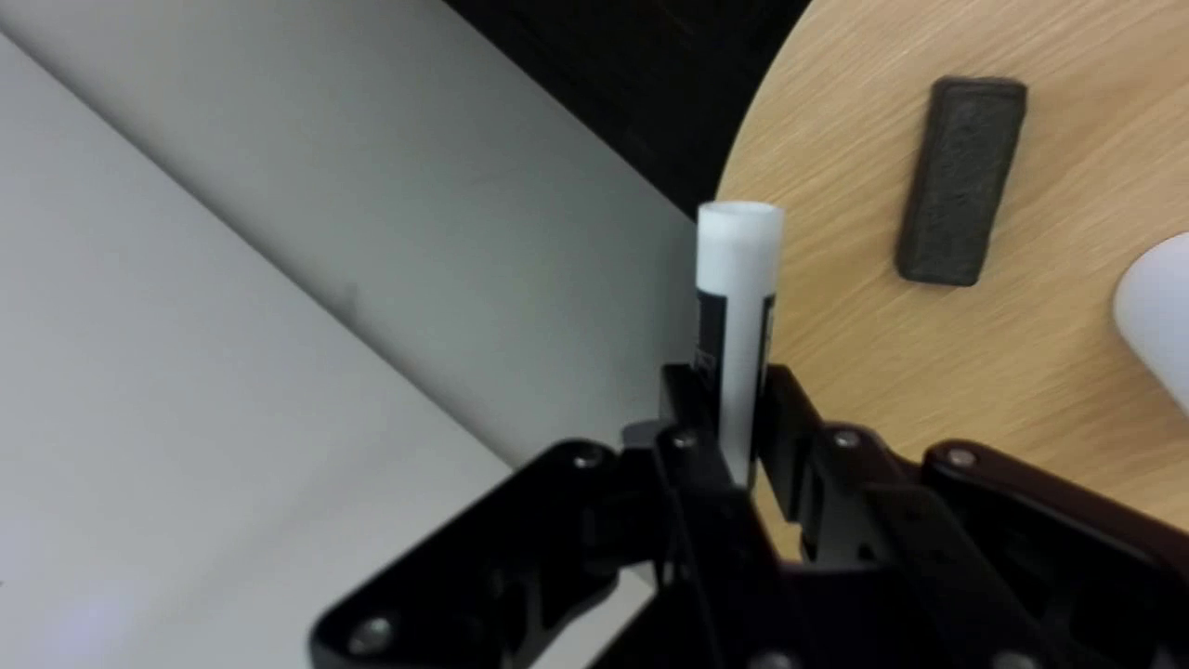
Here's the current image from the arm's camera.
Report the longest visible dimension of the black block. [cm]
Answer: 12.9 centimeters
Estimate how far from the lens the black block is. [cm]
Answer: 42.5 centimeters
